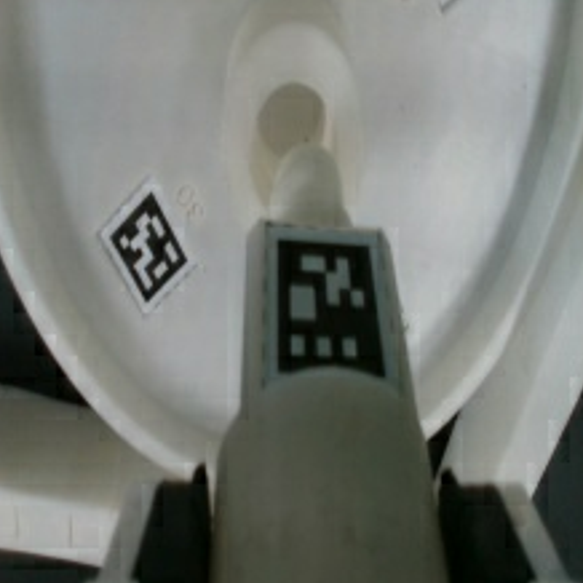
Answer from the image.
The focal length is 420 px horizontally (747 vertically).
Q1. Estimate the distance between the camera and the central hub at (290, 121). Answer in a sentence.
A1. The central hub at (290, 121) is at a depth of 14.5 centimeters.

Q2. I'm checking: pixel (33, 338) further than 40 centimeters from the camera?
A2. No.

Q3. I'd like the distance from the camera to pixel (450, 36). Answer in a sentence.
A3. Pixel (450, 36) appears at a camera distance of 13.9 centimeters.

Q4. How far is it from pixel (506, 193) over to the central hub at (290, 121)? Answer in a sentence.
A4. Between pixel (506, 193) and the central hub at (290, 121), the distance is 8.4 centimeters.

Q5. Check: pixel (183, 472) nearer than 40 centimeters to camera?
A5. Yes.

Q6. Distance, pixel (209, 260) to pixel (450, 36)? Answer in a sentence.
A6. From pixel (209, 260) to pixel (450, 36) it is 9.7 centimeters.

